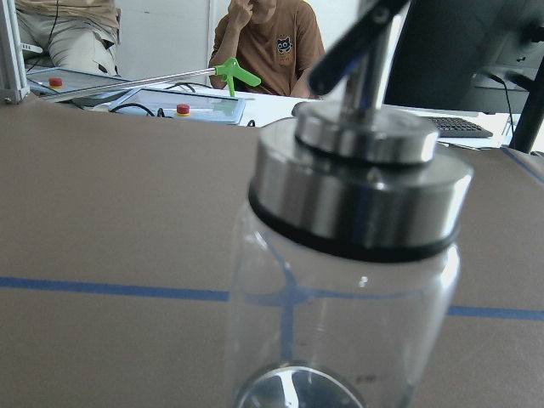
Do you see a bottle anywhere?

yes

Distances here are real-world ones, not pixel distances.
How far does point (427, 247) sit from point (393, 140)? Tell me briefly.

Roughly 1.6 in.

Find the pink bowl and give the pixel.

There isn't a pink bowl in this view.

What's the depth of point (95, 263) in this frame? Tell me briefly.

11.8 in.

